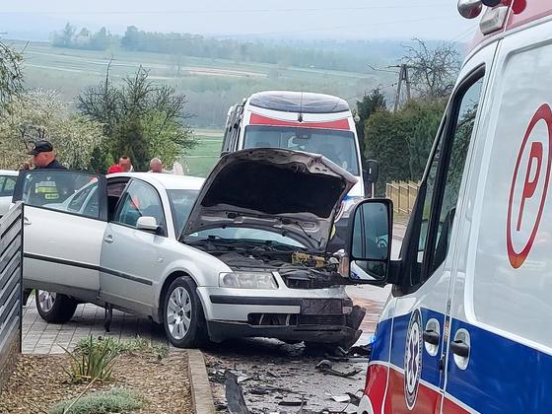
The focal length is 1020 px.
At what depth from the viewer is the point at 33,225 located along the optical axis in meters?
10.6

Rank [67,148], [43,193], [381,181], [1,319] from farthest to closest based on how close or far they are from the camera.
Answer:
[67,148] → [381,181] → [43,193] → [1,319]

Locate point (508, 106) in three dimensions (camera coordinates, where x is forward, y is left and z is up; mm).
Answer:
(3011, -683, 294)

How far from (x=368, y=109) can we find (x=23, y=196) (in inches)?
1468

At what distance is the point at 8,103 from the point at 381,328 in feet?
74.2

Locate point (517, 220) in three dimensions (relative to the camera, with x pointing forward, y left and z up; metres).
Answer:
(2.76, -0.65, -0.04)

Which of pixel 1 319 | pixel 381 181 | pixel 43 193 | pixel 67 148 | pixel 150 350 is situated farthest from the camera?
pixel 67 148

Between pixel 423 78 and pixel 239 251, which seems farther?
pixel 423 78

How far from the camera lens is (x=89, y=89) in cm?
6488

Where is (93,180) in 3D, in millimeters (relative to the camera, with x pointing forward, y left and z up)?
(11151, 2000, 286)

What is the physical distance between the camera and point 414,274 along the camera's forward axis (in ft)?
12.9

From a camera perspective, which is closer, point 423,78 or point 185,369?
point 185,369

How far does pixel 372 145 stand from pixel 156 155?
64.5 ft

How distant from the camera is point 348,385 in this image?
8.75 m

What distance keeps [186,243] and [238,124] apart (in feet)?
34.2

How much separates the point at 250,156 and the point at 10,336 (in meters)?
2.90

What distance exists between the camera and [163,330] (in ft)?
36.6

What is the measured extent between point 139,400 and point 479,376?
188 inches

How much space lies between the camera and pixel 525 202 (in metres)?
2.71

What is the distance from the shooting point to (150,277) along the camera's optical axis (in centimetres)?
1000

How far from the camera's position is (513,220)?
2790 millimetres

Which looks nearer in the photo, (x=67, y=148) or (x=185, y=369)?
(x=185, y=369)

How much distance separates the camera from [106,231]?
1073cm
